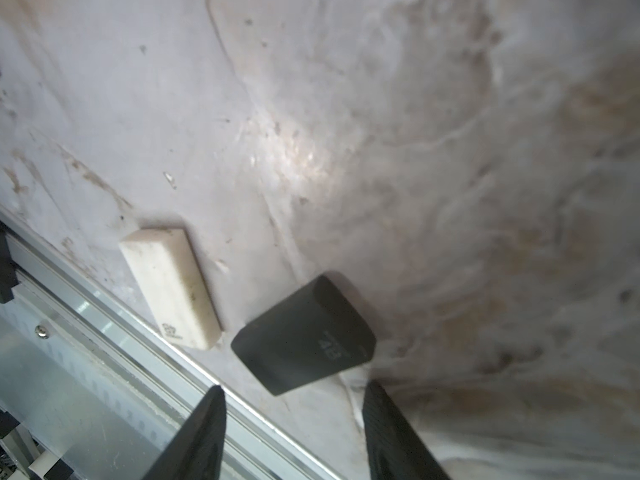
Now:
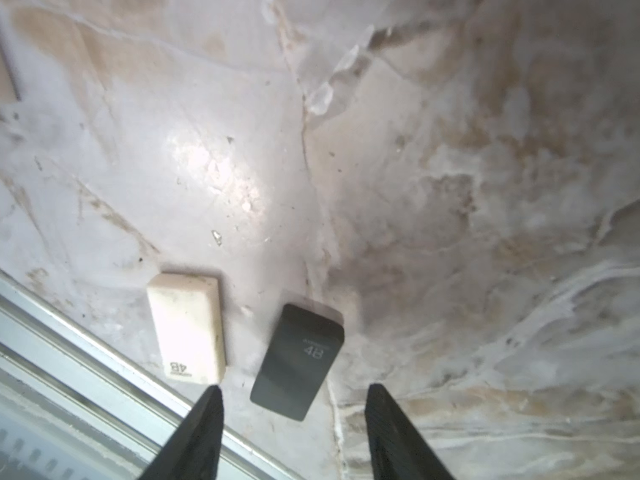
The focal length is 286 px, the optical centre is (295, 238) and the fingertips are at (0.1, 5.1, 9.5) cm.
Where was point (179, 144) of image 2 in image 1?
[106, 75]
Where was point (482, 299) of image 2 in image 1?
[550, 218]
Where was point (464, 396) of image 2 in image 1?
[545, 393]
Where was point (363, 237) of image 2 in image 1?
[322, 141]
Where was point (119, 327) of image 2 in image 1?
[131, 290]
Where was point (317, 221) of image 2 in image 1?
[259, 132]
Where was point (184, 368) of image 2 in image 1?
[174, 330]
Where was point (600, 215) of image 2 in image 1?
out of view
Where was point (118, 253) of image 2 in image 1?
[105, 214]
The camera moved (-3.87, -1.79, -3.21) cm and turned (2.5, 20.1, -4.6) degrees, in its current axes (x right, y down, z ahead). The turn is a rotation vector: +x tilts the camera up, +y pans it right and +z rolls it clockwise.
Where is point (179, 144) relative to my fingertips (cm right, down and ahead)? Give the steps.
Same point in image 1: (106, 75)
Lens distortion: small
With the camera's turn undone = (106, 75) rotated by (-2.5, -20.1, 4.6) degrees = (-59, 9)
Disparity in x = -59 - 179 = -238 px
Pixels from centre = -59 - 295 = -354 px
Depth = (focal length * move right - pixels from centre * move ahead) / disparity = (286 * (-3.87) - (-354) * (-3.21)) / (-238) = (-1106.82 - 1136.34) / (-238) = -2243.16 / (-238) = 9.4 cm
Right of the camera ~ -3.9 cm
Down from the camera ~ -2.9 cm
From the fingertips = (right, down, depth) - fingertips = (-3.9, -2.9, 9.4) - (0.1, 5.1, 9.5) = (-4.0, -8.0, -0.1) cm
Between the fingers? no
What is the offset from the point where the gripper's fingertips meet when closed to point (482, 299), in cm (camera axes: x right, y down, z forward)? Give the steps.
Same point in image 1: (550, 218)
Lens distortion: small
With the camera's turn undone = (550, 218) rotated by (-2.5, -20.1, 4.6) degrees = (408, 246)
Disparity in x = 408 - 482 = -74 px
Pixels from centre = 408 - 295 = 113 px
Depth = (focal length * move right - pixels from centre * move ahead) / disparity = (286 * (-3.87) - 113 * (-3.21)) / (-74) = (-1106.82 - (-362.73)) / (-74) = -744.09 / (-74) = 10.1 cm
Right of the camera ~ 6.6 cm
Down from the camera ~ 2.0 cm
From the fingertips = (right, down, depth) - fingertips = (6.6, 2.0, 10.1) - (0.1, 5.1, 9.5) = (6.5, -3.1, 0.6) cm
Between the fingers? no
